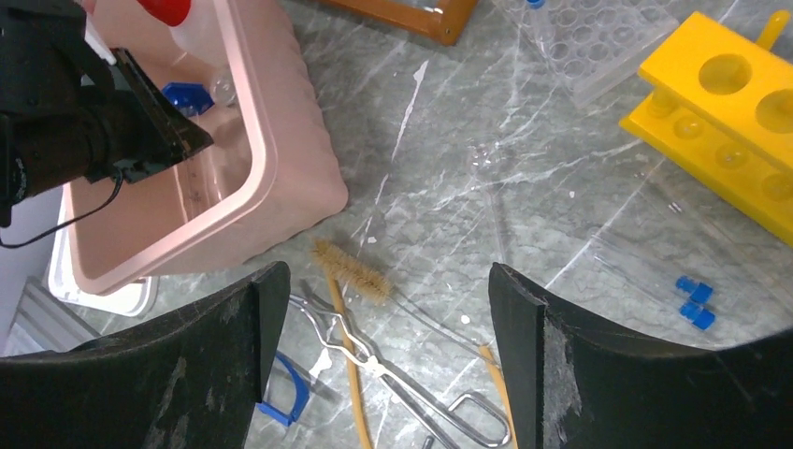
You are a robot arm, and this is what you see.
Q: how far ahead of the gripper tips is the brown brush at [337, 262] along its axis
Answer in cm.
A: The brown brush at [337, 262] is 12.8 cm ahead.
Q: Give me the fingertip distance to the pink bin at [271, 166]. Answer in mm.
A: The gap is 146 mm.
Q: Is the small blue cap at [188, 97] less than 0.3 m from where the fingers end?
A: No.
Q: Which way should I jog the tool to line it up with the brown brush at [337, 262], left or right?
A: That's left.
